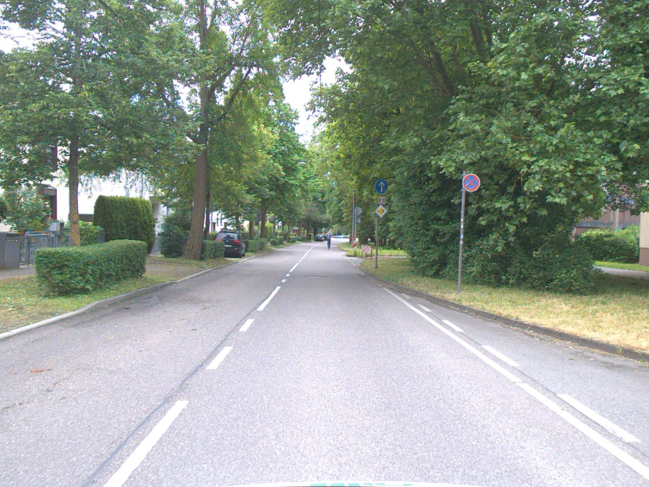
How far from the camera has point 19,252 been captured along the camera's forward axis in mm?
21993

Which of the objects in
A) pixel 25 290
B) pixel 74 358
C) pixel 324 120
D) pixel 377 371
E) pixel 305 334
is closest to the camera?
pixel 377 371

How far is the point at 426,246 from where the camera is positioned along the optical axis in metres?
21.2

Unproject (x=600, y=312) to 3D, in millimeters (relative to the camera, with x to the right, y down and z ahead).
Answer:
(5110, 1218, 12111)

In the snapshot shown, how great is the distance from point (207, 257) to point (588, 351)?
2290cm

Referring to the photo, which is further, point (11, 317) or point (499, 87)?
point (499, 87)

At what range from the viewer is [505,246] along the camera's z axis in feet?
59.0

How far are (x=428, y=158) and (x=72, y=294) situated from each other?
40.2 feet

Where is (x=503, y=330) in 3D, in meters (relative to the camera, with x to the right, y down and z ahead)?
(3.07, 1.43, 11.24)

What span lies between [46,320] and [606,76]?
13.1m

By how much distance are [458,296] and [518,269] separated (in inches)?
98.6

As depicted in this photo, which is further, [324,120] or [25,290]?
[324,120]

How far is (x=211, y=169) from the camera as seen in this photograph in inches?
1222

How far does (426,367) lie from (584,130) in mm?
10638

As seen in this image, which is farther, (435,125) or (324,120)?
(324,120)

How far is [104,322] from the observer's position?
11624 millimetres

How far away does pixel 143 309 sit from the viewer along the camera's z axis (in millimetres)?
13777

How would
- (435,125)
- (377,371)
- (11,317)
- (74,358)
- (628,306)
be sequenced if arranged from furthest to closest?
(435,125) → (628,306) → (11,317) → (74,358) → (377,371)

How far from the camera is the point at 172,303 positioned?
48.9 feet

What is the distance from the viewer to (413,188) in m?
22.3

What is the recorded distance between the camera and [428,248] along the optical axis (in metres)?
21.4

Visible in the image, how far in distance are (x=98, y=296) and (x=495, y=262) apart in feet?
34.0

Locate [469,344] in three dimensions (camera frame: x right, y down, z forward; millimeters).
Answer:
(2118, 1415, 9596)
